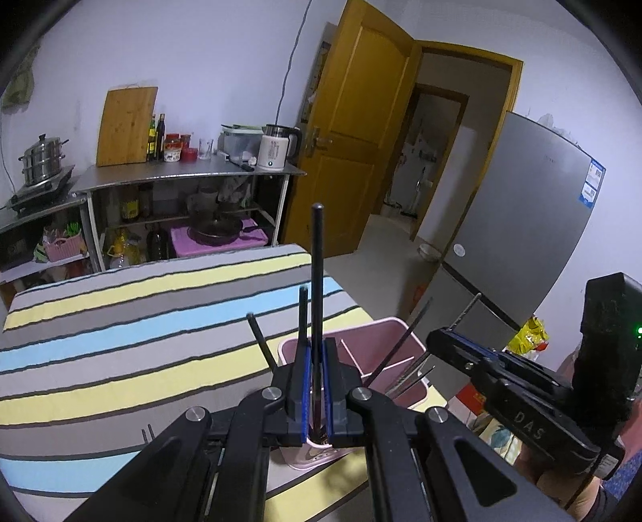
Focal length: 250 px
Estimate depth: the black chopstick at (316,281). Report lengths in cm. About 9.7 cm.
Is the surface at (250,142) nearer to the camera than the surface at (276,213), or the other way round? Closer: the surface at (250,142)
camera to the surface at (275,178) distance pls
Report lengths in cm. 144.3 cm.
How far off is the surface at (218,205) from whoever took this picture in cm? 135.5 cm from the camera.
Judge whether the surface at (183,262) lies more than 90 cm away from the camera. no
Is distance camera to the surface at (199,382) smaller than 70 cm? yes
